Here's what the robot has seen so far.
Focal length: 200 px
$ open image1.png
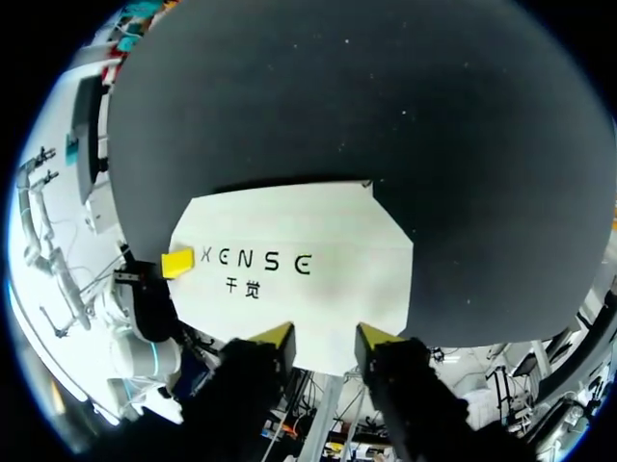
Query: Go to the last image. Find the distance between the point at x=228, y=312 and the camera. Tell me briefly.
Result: It's roughly 17.6 cm from the lens.
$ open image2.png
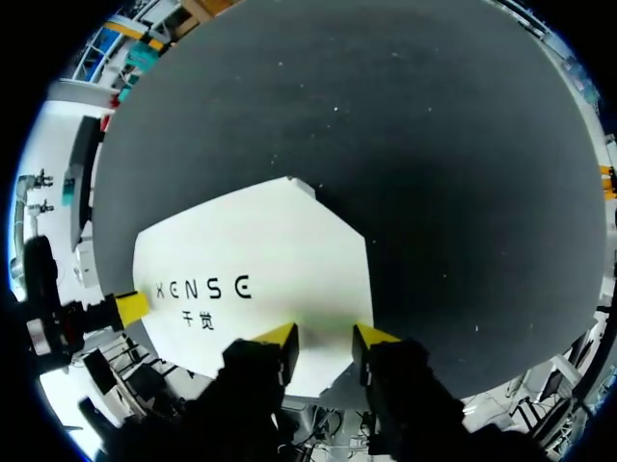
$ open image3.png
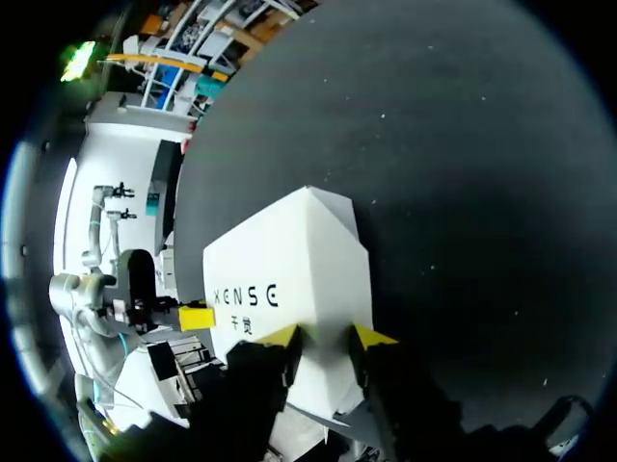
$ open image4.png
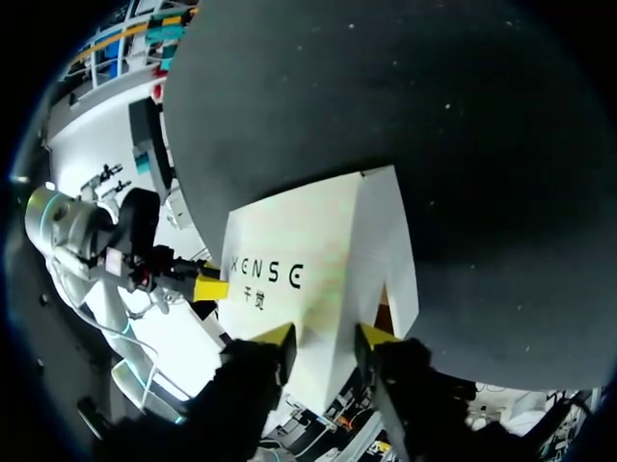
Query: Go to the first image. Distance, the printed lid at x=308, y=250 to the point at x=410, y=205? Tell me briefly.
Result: 10.2 cm or so.
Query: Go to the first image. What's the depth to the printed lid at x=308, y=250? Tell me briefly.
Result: Close to 16.1 cm.
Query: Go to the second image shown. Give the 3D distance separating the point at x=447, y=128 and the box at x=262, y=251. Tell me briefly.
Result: Roughly 16.7 cm.
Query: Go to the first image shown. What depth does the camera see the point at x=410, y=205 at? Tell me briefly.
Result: Estimated at 17.1 cm.
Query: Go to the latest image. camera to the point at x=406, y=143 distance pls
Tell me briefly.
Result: The camera is 11.1 cm from the point at x=406, y=143.
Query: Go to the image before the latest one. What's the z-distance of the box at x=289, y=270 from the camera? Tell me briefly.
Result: It's about 12.1 cm away.
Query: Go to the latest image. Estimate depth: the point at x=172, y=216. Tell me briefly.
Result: It's 211.2 cm away.
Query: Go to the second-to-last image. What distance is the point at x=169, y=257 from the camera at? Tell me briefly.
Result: I'd estimate 204.3 cm.
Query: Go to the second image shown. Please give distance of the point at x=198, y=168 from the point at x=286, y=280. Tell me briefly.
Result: roughly 16.2 cm
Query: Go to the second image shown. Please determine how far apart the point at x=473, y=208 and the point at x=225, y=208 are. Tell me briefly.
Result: Just about 18.1 cm.
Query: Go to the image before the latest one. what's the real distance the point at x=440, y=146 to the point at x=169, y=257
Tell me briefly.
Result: 282.1 cm
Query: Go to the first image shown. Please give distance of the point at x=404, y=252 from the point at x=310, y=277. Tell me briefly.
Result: Approximately 7.6 cm.
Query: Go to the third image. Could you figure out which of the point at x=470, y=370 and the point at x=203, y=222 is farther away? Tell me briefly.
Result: That would be the point at x=203, y=222.
